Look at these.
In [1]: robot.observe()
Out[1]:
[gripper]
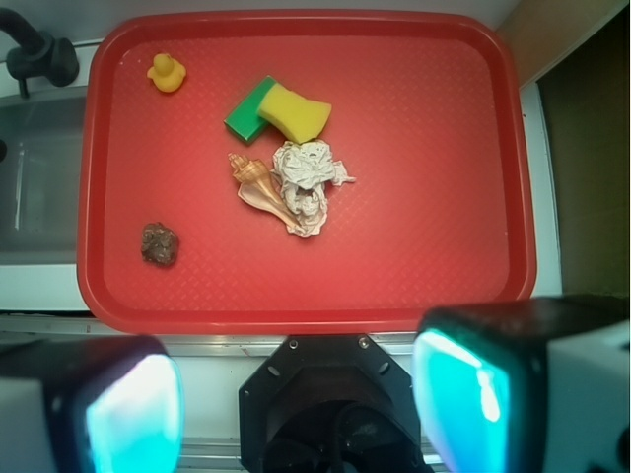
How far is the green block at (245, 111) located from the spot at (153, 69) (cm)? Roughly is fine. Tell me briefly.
roughly 10cm
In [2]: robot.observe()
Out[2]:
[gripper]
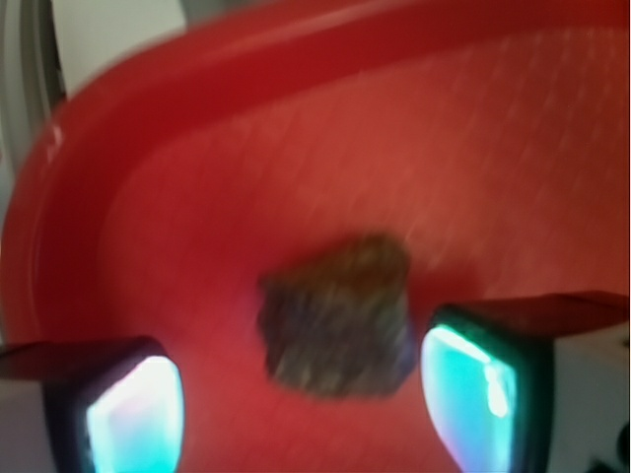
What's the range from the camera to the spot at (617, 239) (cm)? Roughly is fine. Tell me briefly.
The camera is 9cm from the spot at (617, 239).
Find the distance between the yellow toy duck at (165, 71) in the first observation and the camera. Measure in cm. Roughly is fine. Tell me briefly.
Approximately 29cm.
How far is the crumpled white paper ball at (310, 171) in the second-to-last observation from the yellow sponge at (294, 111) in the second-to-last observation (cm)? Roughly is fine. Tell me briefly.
Straight line: 6cm.
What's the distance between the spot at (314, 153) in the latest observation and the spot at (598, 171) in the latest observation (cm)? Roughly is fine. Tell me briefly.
~8cm
